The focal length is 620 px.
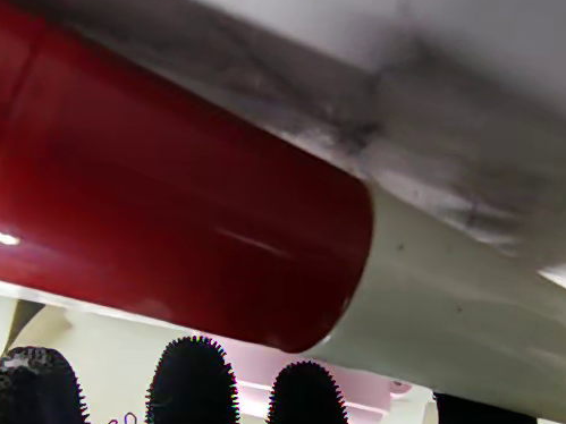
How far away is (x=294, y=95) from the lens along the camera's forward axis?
89mm

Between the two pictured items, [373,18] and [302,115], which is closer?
[373,18]

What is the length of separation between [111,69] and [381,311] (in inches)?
1.67

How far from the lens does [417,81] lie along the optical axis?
7.9 centimetres

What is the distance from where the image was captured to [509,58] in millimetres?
71

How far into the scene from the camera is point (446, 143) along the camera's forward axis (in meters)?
0.092

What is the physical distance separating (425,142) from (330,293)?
0.108ft

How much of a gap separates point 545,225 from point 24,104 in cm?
9.1

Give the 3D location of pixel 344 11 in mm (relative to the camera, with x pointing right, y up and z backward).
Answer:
(7, 21, -69)

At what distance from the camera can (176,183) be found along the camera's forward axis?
2.65 inches

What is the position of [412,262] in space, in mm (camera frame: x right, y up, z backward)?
(16, -6, -76)

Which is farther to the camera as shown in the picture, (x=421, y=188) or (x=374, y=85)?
(x=421, y=188)

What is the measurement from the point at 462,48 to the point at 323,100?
0.023 metres

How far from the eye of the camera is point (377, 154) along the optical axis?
0.102 m

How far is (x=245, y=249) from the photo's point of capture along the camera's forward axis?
6.9cm

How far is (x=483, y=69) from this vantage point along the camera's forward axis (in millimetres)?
73

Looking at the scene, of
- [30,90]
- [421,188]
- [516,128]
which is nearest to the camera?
[30,90]

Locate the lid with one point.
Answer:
(372, 400)
